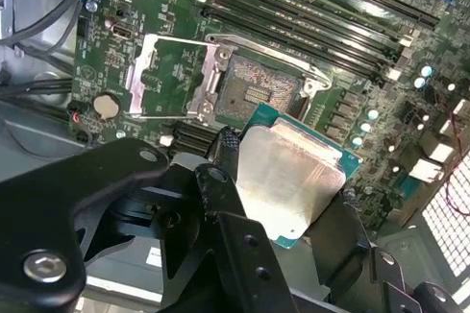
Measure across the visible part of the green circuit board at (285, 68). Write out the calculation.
True span ≈ 27.4 cm
Edge pixels: (98, 8), (438, 117)
Span in the image = √((438 − 98)² + (117 − 8)²) = 357 px
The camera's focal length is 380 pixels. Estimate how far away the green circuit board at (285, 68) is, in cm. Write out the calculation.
Depth = focal length × true span ÷ span in the image = 380 × 27.4 ÷ 357 = 29.2 cm
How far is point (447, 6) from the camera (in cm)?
26.4
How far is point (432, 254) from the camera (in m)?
0.30
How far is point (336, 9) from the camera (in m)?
0.26
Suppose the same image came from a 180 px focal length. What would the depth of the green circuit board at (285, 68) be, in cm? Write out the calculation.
Depth = focal length × true span ÷ span in the image = 180 × 27.4 ÷ 357 = 13.8 cm
